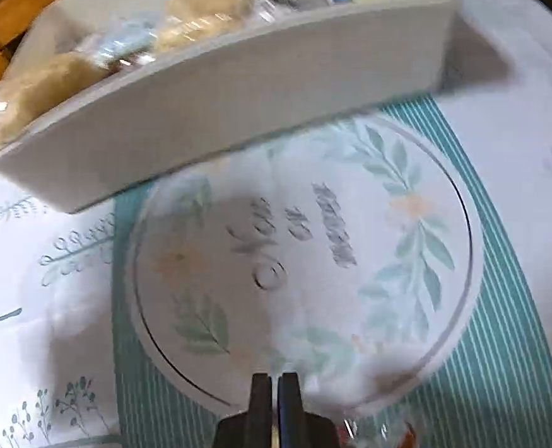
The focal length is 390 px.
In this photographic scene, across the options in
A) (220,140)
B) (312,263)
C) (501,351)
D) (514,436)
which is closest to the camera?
(514,436)

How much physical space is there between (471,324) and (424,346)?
0.026 metres

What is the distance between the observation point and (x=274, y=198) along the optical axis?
0.221m

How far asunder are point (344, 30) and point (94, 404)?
23.5cm

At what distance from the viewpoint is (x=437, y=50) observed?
0.629 ft

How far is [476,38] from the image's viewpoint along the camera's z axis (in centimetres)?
26.3

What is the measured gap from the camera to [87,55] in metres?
0.242

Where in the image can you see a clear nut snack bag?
[381, 433]

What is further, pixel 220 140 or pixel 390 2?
pixel 220 140

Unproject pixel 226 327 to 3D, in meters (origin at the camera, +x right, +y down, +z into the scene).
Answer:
(-0.025, 0.052, 0.189)

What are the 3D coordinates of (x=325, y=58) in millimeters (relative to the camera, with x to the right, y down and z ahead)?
(25, -86, 185)

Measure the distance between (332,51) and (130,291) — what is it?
0.563ft

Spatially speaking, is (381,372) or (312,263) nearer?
(381,372)

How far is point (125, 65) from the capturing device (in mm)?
243

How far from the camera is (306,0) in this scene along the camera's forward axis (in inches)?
8.12

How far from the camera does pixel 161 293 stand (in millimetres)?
207

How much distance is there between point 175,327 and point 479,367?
0.155m

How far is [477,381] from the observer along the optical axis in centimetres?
15.0
